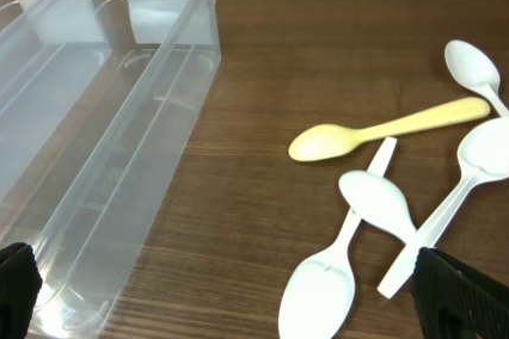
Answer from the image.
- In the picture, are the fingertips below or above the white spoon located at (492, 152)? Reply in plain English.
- In the picture, the fingertips are below the white spoon located at (492, 152).
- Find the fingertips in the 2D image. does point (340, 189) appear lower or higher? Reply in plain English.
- In the 2D image, point (340, 189) appears higher than the fingertips.
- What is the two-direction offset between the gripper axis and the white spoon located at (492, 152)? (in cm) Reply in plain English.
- Move 18.2 cm right and 5.6 cm down.
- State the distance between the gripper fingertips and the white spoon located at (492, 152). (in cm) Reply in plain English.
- About 24.9 cm straight-line.
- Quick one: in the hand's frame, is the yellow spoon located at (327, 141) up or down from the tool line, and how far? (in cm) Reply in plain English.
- Move the gripper 6.1 cm down.
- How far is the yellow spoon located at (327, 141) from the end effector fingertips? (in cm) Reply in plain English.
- approx 21.0 cm
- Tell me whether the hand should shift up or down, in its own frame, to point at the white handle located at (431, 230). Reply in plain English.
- You'd move down.
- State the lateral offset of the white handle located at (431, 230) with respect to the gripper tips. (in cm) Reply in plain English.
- Probably 12.4 cm right.
